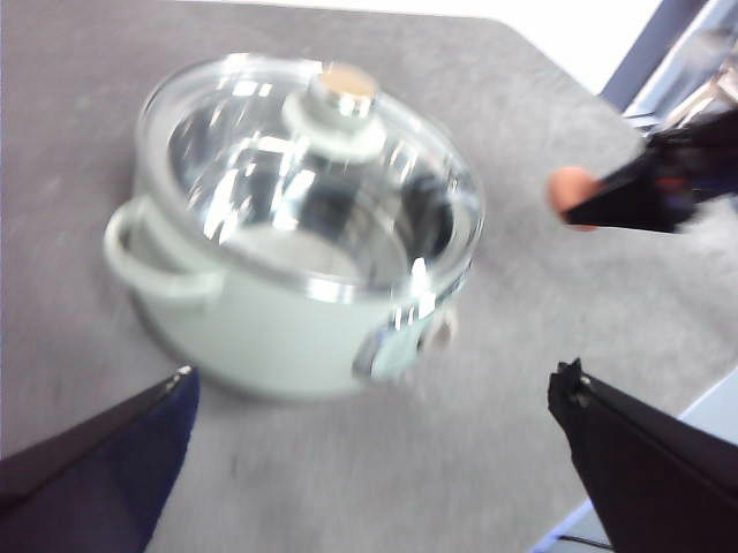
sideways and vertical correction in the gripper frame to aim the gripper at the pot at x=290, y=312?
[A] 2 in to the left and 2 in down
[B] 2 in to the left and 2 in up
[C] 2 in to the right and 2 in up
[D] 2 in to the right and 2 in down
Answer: A
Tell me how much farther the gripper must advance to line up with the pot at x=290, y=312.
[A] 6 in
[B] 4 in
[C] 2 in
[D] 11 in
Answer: A
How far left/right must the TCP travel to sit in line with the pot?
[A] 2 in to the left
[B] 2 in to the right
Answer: A
